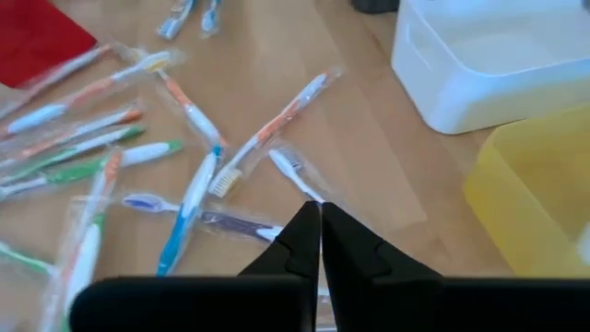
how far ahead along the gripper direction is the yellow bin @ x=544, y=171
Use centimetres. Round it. 15
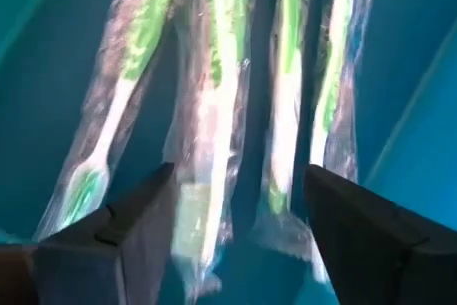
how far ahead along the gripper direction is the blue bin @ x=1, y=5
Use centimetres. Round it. 4
